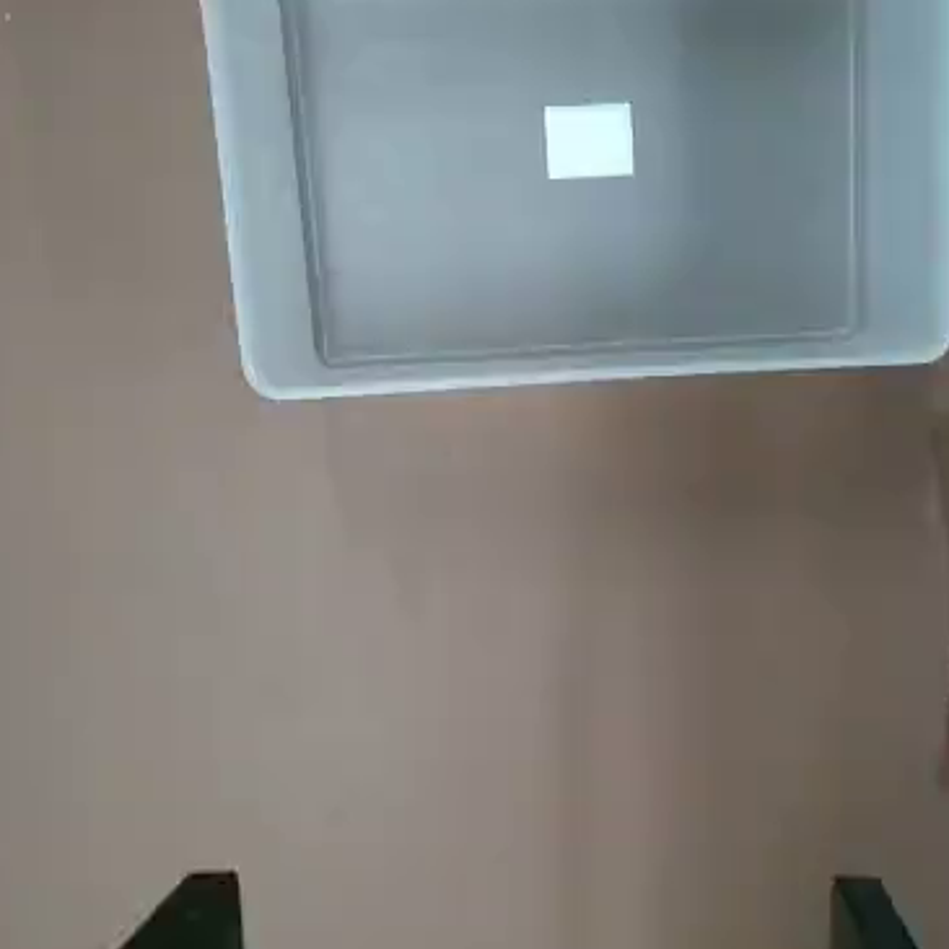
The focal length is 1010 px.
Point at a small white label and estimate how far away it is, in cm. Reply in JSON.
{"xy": [587, 138], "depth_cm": 53.1}
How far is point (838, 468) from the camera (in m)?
0.574
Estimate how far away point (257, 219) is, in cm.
46.7
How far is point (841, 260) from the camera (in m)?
0.552
